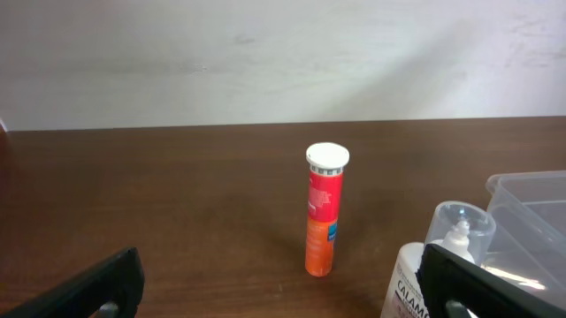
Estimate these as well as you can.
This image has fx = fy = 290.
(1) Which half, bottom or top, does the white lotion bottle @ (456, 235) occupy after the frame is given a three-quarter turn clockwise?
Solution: top
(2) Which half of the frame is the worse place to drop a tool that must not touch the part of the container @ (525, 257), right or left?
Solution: right
